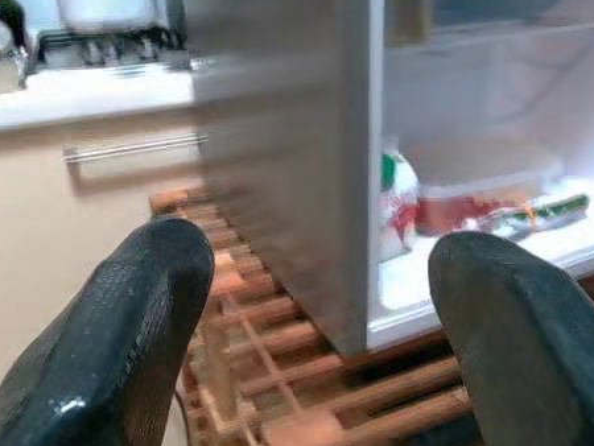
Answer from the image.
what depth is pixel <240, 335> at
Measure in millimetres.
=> 515
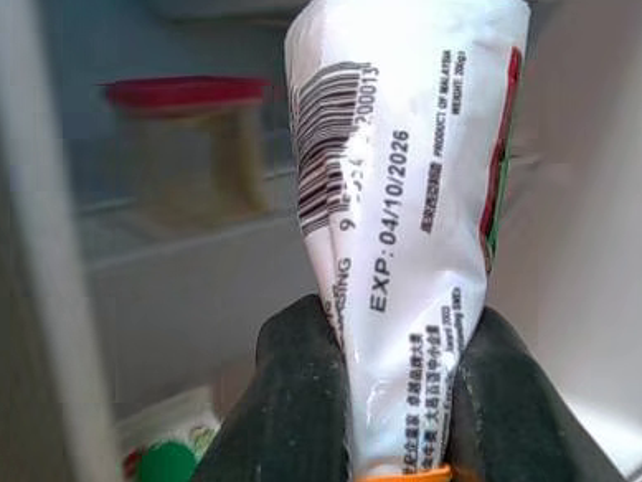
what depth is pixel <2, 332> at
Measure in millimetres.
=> 157
